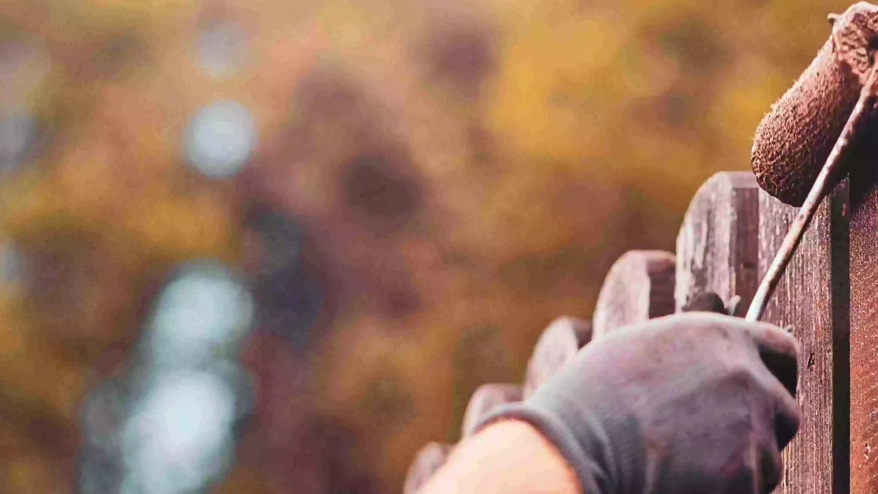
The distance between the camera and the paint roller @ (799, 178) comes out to 1.076 m.
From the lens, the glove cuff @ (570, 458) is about 0.896 m away.
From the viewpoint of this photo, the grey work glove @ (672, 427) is 0.926 m away.
